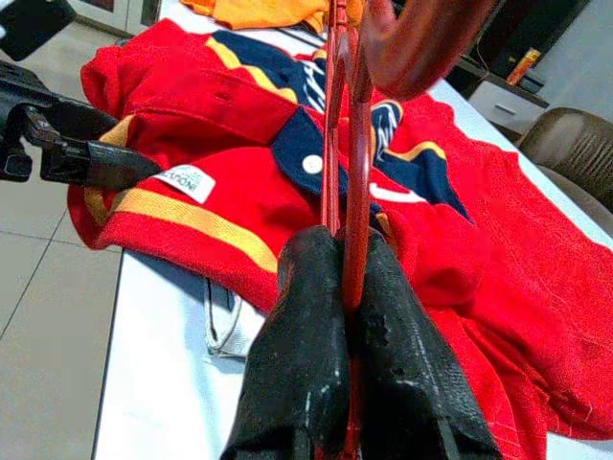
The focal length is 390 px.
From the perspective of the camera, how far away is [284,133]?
0.284 meters

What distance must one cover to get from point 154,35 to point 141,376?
350mm

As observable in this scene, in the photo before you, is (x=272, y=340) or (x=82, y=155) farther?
(x=82, y=155)

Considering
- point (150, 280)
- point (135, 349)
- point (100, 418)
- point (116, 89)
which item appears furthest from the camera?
point (116, 89)

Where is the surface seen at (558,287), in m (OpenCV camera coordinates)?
(0.240, 0.057, 0.371)

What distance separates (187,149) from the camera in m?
0.281

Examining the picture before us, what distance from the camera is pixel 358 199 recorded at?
0.227 feet

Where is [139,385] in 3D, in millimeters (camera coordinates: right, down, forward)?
(-75, 71, 174)

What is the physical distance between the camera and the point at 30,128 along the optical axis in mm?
213

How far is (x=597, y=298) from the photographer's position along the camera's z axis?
14.75 inches

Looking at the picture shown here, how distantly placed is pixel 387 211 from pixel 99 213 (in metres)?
0.189

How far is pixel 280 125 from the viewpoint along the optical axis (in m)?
0.289

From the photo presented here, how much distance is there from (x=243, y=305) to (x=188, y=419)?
0.055 meters

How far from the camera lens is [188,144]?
28.1 cm

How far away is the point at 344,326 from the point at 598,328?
36.7 centimetres

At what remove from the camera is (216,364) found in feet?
0.641

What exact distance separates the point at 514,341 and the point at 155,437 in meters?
0.213

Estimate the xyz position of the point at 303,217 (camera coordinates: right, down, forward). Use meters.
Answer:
(-0.002, -0.007, 0.244)

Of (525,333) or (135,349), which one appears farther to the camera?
(525,333)

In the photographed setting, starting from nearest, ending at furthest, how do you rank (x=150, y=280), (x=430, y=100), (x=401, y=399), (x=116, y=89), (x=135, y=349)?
(x=401, y=399) → (x=135, y=349) → (x=150, y=280) → (x=116, y=89) → (x=430, y=100)

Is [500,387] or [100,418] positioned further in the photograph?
[500,387]

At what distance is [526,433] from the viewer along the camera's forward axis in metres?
0.226

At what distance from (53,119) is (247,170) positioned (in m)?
0.126
